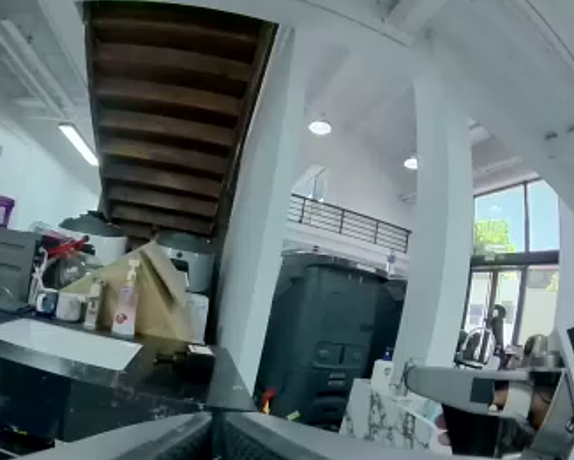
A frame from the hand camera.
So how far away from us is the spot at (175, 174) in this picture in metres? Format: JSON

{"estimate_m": 2.47}

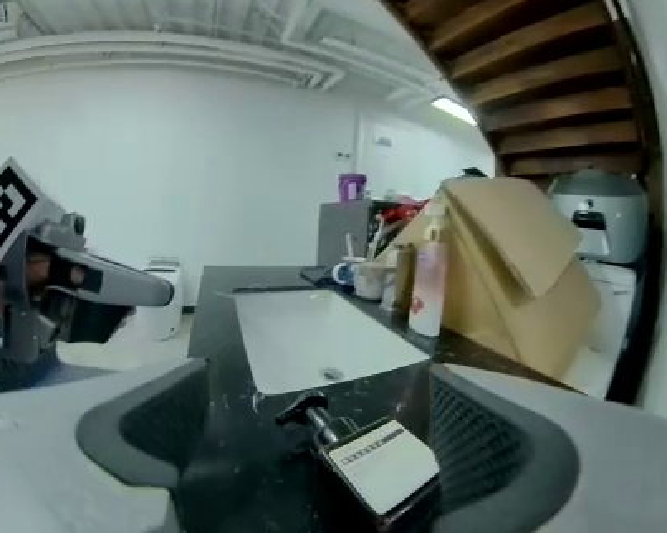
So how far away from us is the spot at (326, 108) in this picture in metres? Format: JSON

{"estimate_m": 2.53}

